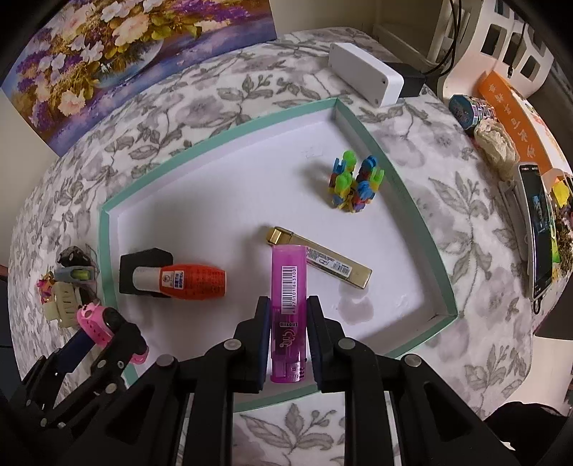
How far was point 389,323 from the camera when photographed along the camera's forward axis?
159mm

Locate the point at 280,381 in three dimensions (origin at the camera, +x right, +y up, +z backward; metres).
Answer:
(-0.003, -0.077, -0.109)

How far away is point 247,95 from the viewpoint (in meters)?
0.236

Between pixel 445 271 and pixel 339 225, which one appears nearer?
pixel 445 271

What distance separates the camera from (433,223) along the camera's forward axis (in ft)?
0.574

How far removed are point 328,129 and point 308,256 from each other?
0.144 metres

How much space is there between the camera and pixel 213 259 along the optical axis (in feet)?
0.615

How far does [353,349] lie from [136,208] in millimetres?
258

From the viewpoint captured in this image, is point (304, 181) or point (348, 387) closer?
point (348, 387)

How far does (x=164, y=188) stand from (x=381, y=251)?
0.228 meters

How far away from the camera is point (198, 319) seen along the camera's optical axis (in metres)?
0.177

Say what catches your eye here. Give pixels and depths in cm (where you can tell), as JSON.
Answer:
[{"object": "purple lighter", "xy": [288, 287], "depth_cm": 11.7}, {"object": "phone", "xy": [537, 229]}, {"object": "white case", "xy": [365, 72], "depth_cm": 18.7}]

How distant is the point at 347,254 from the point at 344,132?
130mm

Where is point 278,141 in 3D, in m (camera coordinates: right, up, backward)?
(-0.007, 0.108, -0.209)

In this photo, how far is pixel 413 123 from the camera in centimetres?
20.4

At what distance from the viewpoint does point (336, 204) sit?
0.174m

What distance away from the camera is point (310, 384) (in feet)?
0.502
